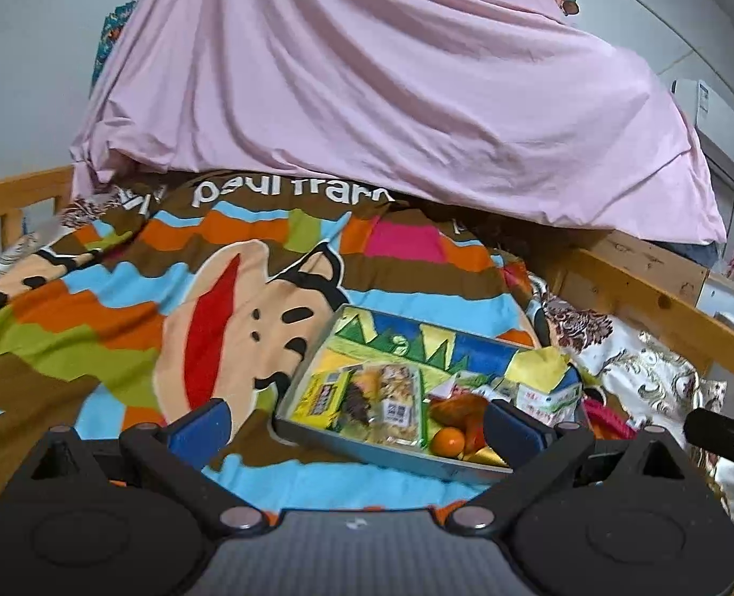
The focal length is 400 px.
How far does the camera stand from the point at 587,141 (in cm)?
69.3

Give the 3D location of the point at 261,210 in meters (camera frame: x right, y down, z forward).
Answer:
(-0.176, -0.147, 0.637)

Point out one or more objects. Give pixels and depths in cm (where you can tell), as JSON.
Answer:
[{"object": "small orange fruit", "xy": [446, 439], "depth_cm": 38.4}, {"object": "pink sheet", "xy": [381, 90], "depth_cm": 73.5}, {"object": "blanket", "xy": [104, 319], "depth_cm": 37.0}, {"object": "yellow-green pack", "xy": [325, 397], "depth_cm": 41.8}, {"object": "clear nut-bar pack", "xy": [391, 402]}, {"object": "green-and-white pouch", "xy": [549, 397], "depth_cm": 46.2}]

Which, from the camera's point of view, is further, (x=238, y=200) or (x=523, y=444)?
(x=238, y=200)

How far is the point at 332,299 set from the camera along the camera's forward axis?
1.928ft

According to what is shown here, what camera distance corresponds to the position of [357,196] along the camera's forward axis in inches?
28.10

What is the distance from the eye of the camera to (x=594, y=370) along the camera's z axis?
540 mm

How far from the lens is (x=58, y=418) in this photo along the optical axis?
24.1cm

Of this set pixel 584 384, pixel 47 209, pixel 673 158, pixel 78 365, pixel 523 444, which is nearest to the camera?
pixel 523 444

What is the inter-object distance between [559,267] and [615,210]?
0.20 metres

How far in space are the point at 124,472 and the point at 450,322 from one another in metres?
0.57

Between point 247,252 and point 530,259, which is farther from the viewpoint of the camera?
point 530,259

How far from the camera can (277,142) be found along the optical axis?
73.0 cm

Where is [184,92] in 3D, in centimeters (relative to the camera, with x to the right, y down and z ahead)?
(-41.9, -48.1, 75.6)

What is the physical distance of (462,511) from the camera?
6.0cm

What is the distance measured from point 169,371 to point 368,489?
9.57 inches

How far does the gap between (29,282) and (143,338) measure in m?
0.18

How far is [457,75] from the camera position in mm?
707
